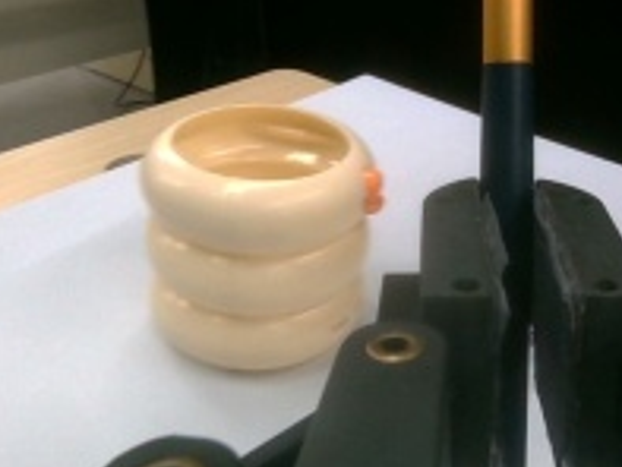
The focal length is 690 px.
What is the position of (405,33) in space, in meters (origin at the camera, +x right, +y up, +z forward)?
(0.190, 0.402, 1.345)

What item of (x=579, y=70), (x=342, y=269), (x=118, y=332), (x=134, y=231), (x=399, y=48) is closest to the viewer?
(x=342, y=269)

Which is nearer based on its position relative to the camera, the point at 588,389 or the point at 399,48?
the point at 588,389

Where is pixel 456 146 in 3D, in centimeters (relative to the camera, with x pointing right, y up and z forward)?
(11.9, 7.1, 55.0)

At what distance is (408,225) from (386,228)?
1.5 centimetres

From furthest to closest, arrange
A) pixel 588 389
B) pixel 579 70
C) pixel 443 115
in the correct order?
pixel 579 70 > pixel 443 115 > pixel 588 389

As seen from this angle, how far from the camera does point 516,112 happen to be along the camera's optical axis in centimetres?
8.9

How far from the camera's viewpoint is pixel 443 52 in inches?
51.04

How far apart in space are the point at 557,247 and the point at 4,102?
7.373 ft

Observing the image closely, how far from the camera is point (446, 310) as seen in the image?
69 millimetres

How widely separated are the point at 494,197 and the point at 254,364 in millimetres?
244

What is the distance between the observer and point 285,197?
280mm

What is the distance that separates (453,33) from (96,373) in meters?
1.09

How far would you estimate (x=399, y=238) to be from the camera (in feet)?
1.42

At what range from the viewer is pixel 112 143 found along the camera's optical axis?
559 millimetres

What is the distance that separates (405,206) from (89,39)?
5.086ft

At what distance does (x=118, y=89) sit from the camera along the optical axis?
7.620ft

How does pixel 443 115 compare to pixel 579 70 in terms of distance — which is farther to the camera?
pixel 579 70

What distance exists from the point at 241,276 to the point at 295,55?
1.35 m

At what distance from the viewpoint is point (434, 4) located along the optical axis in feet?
4.17

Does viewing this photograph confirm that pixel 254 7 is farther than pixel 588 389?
Yes

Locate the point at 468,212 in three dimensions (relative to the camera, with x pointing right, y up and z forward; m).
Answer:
(0.020, 0.003, 0.086)

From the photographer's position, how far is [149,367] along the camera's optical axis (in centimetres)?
33.3
